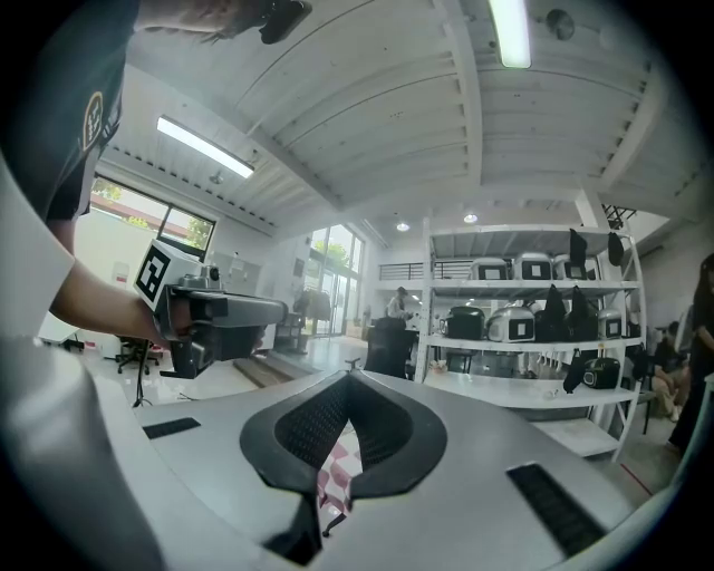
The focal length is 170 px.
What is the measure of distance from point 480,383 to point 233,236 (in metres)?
4.156

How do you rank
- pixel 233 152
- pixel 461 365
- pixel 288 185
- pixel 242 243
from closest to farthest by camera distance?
pixel 233 152
pixel 288 185
pixel 461 365
pixel 242 243

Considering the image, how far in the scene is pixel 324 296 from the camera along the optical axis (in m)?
4.790

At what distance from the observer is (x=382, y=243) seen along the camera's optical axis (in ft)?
22.843

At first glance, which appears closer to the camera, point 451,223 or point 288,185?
point 288,185

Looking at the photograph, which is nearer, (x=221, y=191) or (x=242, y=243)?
(x=221, y=191)

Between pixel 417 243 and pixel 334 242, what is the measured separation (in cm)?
324.3

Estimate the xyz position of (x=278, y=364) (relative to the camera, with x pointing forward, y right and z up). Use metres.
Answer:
(2.466, -1.253, -1.261)

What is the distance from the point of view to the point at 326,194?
2219 millimetres

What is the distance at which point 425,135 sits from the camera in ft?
4.181

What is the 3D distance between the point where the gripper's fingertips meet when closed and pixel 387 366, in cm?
179.4

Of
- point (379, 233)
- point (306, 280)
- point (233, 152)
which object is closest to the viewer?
point (233, 152)

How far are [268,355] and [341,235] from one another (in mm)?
4451

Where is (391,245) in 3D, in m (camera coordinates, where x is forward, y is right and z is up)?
(6.929, 1.486, 1.708)

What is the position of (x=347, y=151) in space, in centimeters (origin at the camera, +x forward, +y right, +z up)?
(158.4, -9.1, 150.5)

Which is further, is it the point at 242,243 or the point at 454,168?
the point at 242,243

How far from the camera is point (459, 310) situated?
1.188 metres

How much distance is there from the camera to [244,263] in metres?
2.659

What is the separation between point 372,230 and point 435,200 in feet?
15.031

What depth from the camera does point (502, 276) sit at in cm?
107.2

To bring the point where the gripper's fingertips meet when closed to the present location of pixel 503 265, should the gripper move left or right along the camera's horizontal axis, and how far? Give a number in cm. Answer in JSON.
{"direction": "right", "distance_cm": 117.6}

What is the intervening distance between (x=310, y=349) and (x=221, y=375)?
1963 millimetres

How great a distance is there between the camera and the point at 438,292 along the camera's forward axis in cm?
146.0

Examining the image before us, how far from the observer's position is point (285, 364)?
2513mm

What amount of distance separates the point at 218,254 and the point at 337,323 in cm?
420.4

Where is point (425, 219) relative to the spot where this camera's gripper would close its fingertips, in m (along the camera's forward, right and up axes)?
(1.206, 0.596, 0.621)

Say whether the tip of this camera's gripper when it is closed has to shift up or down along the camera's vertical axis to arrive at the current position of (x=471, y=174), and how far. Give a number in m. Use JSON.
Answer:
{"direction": "up", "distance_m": 1.305}
